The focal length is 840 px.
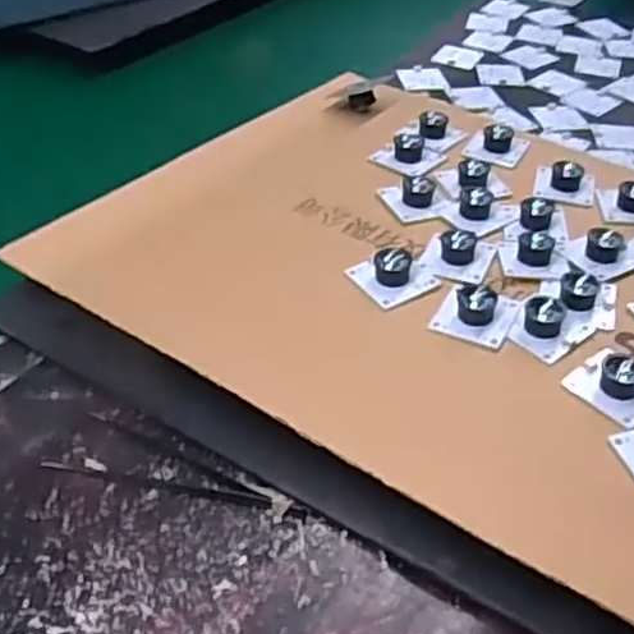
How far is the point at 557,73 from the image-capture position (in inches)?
30.95

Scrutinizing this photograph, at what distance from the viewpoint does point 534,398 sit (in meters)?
0.439

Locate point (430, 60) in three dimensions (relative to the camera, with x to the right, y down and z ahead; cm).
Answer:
(11.0, -24.8, 81.2)

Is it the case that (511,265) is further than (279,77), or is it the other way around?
(279,77)

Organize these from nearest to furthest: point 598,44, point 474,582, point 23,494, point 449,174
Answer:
point 474,582, point 23,494, point 449,174, point 598,44

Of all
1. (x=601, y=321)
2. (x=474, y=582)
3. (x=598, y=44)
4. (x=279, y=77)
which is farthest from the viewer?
(x=279, y=77)

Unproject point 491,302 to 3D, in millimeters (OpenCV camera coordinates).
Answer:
(98, -8, 463)

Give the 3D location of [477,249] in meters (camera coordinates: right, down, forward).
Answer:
(0.100, -0.042, 0.517)

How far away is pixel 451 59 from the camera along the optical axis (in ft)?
2.677

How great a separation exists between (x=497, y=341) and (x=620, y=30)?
578 millimetres

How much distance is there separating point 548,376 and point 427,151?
0.779 feet

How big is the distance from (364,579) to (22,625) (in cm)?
14.8

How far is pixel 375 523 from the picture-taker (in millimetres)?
390

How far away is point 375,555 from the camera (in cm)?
38.5

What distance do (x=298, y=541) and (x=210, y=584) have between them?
0.147 ft

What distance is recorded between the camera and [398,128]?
64.9cm

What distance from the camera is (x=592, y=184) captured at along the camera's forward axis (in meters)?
0.587

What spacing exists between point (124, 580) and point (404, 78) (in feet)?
1.798

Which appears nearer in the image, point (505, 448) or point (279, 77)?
point (505, 448)

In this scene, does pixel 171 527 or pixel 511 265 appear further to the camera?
pixel 511 265

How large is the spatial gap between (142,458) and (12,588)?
8.7 cm

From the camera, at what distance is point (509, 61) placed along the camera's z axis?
81.4 centimetres

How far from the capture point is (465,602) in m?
0.364
